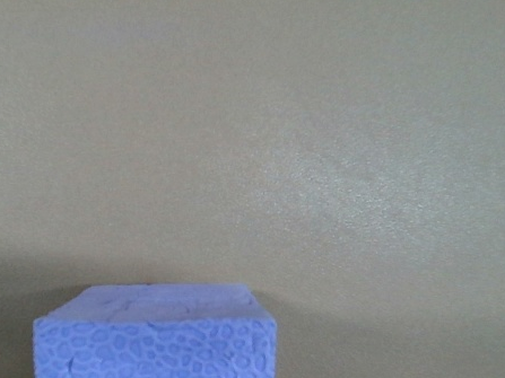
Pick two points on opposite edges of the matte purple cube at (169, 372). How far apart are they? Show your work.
Actual size ≈ 5.9 cm
Edges: (36, 375), (274, 370)
Apparent size = √((274 - 36)² + (375 - 370)²) = 238 px
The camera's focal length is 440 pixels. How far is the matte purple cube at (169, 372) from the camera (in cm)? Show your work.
Distance = focal length × actual size / apparent size = 440 × 5.9 / 238 = 10.9 cm
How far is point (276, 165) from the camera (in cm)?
18.3
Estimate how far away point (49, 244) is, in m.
0.179
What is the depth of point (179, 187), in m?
0.182
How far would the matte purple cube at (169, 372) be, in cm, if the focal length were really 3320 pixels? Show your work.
Distance = focal length × actual size / apparent size = 3320 × 5.9 / 238 = 82.3 cm
